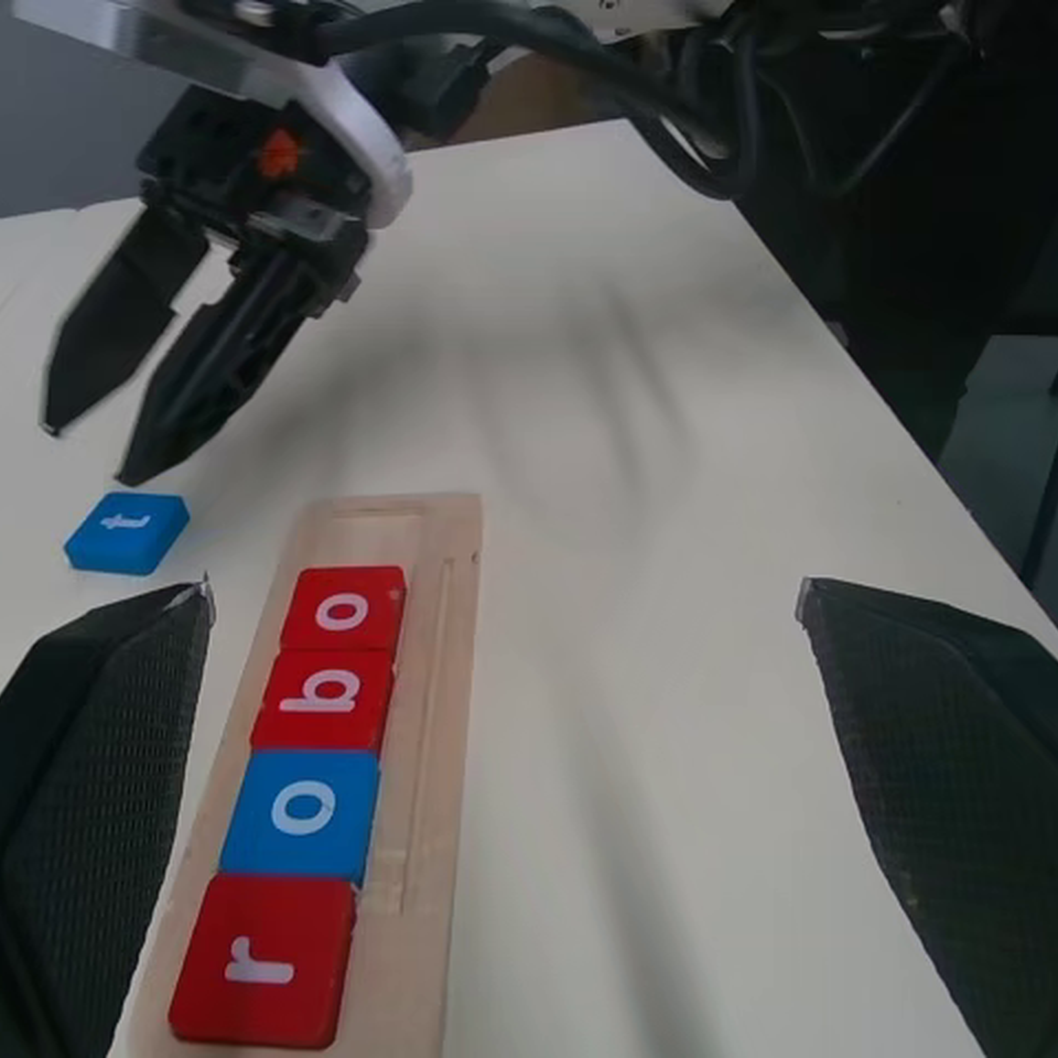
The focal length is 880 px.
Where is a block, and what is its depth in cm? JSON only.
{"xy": [270, 946], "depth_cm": 18.2}
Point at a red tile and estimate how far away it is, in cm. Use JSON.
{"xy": [329, 695], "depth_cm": 23.4}
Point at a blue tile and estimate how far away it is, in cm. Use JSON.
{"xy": [126, 534], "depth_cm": 30.2}
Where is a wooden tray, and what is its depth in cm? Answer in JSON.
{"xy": [426, 534], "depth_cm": 29.2}
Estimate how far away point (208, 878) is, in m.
0.201
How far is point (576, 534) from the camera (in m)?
0.284
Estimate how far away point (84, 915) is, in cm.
6.8
